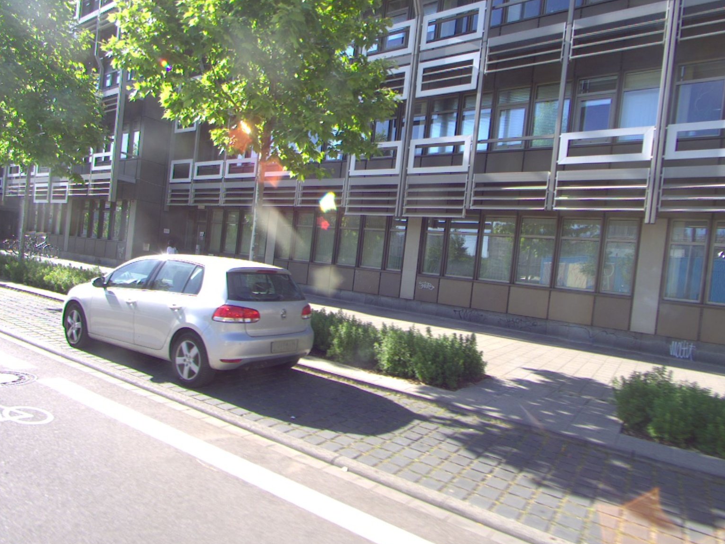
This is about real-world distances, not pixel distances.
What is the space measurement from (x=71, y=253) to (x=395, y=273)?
21.2 m

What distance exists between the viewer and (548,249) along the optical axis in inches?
558

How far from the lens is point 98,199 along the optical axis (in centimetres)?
2621

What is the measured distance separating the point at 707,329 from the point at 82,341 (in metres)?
13.4

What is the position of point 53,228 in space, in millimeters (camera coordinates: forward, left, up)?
(30140, 19401, 2637)

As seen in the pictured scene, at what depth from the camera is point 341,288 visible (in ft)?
61.0

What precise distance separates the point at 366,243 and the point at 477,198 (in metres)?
5.49

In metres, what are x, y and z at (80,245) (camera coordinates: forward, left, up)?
(27.30, 16.07, 1.43)

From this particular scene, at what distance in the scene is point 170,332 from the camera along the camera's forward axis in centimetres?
565

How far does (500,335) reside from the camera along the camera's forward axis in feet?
42.4

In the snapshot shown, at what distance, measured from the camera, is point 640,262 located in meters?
12.3

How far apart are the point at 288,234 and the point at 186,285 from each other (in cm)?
1497

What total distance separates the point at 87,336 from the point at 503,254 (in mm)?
11985

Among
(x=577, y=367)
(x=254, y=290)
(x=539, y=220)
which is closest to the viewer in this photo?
(x=254, y=290)

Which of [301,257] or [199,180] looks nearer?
[301,257]

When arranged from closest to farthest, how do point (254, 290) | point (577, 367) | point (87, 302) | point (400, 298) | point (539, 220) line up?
point (254, 290) < point (87, 302) < point (577, 367) < point (539, 220) < point (400, 298)

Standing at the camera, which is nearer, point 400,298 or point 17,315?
point 17,315

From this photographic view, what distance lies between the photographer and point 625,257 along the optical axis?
42.1ft

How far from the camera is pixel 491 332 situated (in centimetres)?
1332

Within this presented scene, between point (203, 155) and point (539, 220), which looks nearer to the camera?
point (539, 220)

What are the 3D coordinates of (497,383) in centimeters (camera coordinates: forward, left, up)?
(715, -212, -168)

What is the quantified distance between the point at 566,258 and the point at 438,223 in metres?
5.76

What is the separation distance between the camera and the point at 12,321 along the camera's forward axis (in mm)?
8736
